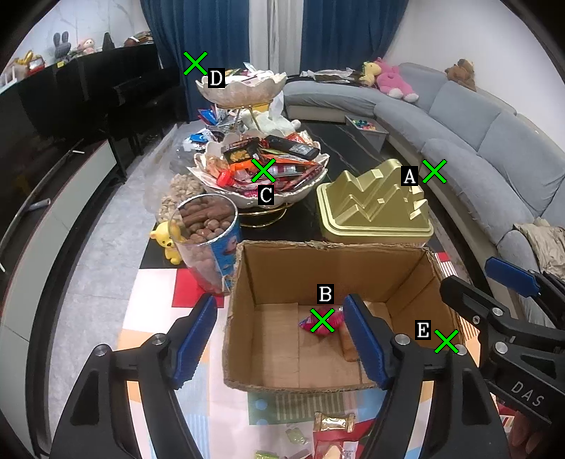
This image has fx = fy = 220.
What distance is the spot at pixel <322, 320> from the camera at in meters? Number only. 0.284
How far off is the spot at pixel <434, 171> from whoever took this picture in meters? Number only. 0.937
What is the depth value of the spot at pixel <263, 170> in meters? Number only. 0.376
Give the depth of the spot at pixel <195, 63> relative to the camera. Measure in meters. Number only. 1.585
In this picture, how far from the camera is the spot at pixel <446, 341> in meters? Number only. 0.170
